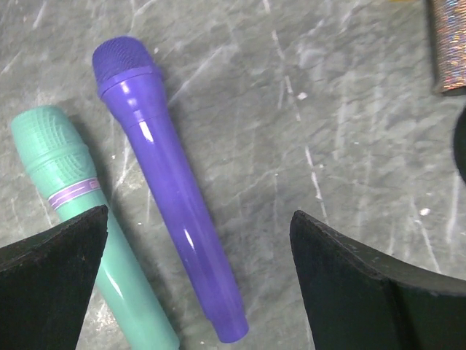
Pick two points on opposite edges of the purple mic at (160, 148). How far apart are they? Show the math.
True size ≈ 23.0 cm
Opposite edges: (108, 40), (248, 327)
Apparent size = sqrt((248 - 108)^2 + (327 - 40)^2) = 319 px
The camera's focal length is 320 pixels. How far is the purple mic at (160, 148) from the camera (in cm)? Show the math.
Distance = focal length * true size / apparent size = 320 * 23.0 / 319 = 23.1 cm
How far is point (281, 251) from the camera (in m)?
0.26
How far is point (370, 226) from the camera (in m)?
0.26
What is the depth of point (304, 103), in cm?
26.5
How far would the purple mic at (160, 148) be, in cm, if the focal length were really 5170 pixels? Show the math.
Distance = focal length * true size / apparent size = 5170 * 23.0 / 319 = 372.8 cm
